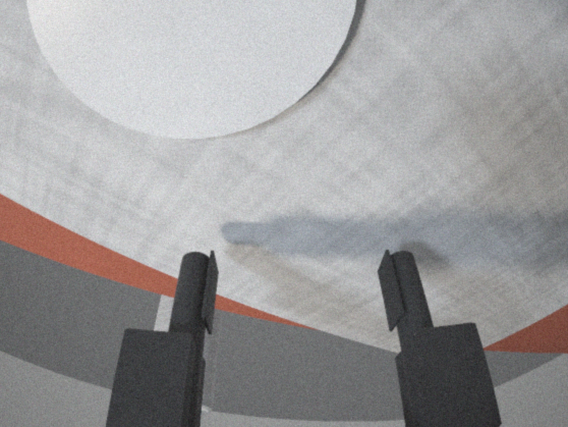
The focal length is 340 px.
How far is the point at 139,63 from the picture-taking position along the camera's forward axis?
0.081 m

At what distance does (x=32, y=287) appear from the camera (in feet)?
5.173

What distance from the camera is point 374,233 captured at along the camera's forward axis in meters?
0.139

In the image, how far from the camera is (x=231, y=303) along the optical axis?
18.4cm

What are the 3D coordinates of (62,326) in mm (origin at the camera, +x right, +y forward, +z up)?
(-1583, 1970, -811)

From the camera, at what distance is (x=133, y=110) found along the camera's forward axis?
0.302ft

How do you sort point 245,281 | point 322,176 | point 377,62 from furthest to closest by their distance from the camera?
point 245,281, point 322,176, point 377,62

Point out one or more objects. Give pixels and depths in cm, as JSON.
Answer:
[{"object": "coaster", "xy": [190, 42], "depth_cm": 7.8}]

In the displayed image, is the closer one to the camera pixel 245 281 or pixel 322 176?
pixel 322 176

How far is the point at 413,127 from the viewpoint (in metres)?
0.101

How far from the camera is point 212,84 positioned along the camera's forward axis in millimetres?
87

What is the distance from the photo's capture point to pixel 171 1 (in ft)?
0.227

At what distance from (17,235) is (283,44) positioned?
6.63 inches

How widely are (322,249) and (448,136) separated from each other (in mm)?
72

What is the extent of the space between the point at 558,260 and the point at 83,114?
0.829 ft

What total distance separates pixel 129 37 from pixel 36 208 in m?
0.102

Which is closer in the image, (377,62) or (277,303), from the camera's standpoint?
(377,62)

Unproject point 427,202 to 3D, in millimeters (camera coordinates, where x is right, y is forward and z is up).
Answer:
(57, 126, 4)
